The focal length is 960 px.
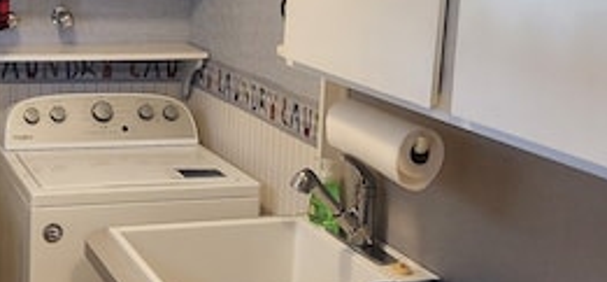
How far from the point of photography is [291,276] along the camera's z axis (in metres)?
2.32

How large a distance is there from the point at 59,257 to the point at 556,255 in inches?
52.1

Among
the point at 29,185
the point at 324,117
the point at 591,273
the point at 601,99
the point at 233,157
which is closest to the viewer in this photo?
the point at 601,99

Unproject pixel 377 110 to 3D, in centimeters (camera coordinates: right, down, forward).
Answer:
(14, -6, 187)

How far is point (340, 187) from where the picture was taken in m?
2.22

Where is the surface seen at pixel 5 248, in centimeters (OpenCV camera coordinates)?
(-87, 32, 274)

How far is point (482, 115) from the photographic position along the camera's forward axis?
135 centimetres

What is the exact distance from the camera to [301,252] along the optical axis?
7.54 ft

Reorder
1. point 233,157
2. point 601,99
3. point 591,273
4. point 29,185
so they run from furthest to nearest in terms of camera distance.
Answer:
point 233,157 > point 29,185 > point 591,273 > point 601,99

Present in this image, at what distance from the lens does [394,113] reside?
77.6 inches

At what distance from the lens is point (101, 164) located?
270 centimetres

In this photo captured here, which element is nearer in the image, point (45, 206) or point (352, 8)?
point (352, 8)

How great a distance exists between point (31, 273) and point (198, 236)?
0.52m

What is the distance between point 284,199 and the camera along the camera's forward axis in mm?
2593

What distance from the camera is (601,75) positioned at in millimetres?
1147

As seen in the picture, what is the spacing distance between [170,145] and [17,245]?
60cm

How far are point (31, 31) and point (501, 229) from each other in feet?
5.99

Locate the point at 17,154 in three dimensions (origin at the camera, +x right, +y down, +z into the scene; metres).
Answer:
(-0.84, 0.04, 2.75)

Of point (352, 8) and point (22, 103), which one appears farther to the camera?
point (22, 103)

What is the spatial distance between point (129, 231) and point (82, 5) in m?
1.18

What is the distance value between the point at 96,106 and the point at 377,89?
152cm

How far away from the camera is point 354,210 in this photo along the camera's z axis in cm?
215

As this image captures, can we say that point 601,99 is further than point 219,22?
No
